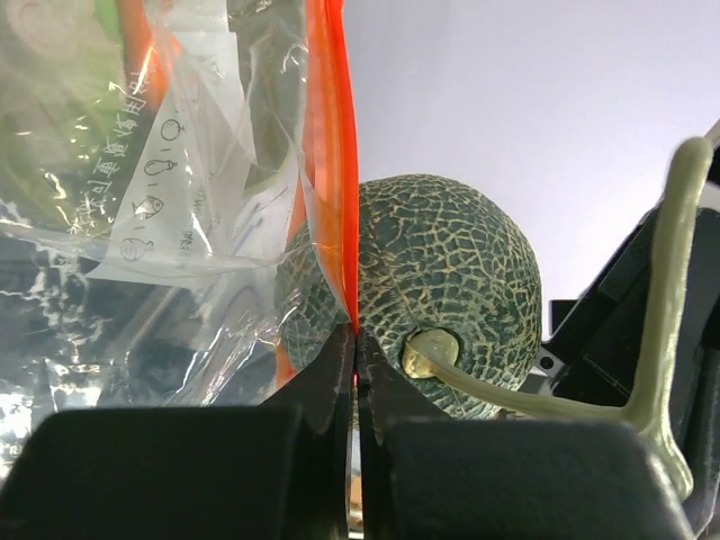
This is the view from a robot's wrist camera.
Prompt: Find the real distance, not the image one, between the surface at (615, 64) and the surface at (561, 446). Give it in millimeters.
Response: 540

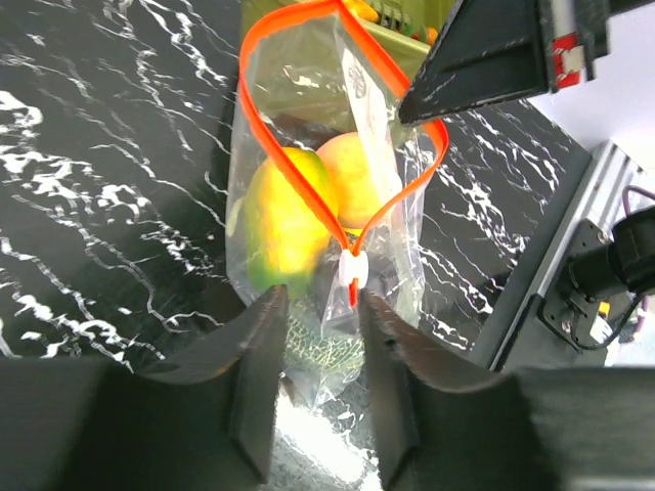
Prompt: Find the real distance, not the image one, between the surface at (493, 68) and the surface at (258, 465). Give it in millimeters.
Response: 199

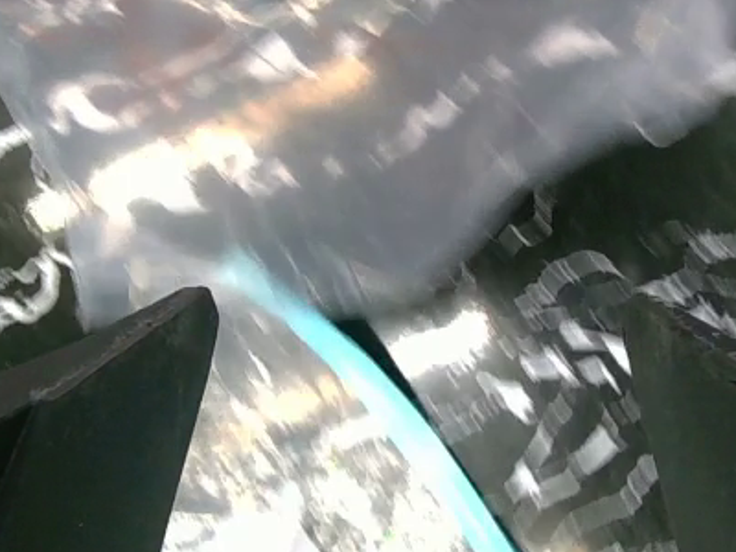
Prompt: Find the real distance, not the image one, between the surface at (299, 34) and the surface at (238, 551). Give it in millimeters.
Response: 203

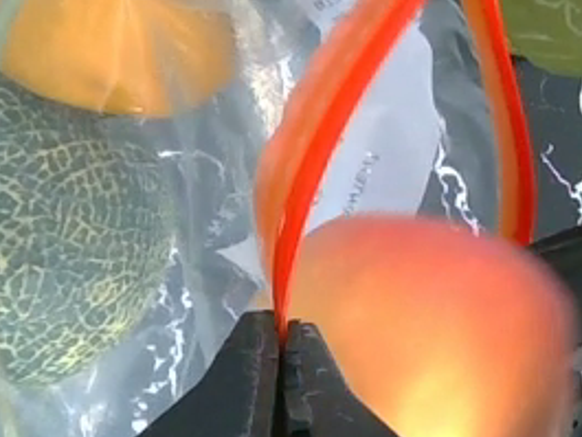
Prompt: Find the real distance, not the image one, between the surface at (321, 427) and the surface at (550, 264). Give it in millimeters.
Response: 108

